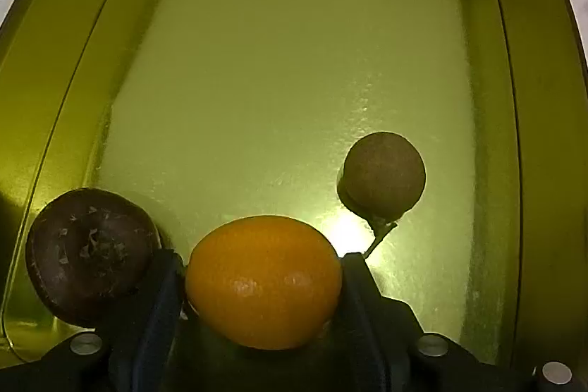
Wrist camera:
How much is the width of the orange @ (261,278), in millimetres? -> 39 mm.
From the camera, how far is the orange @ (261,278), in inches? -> 3.9 in.
